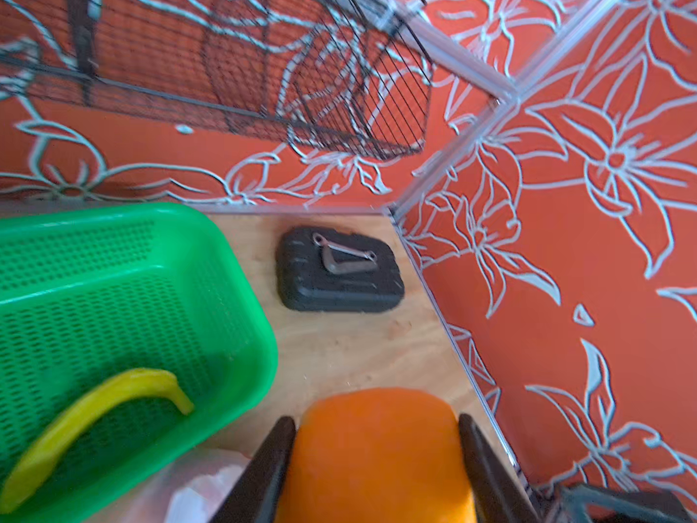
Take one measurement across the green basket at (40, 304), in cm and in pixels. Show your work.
True size ≈ 27.1 cm
Edges: (86, 210), (86, 517)
Size in the image = 517 - 210 = 307 px
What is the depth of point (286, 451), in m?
0.085
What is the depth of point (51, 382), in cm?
34.6
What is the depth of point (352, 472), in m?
0.077
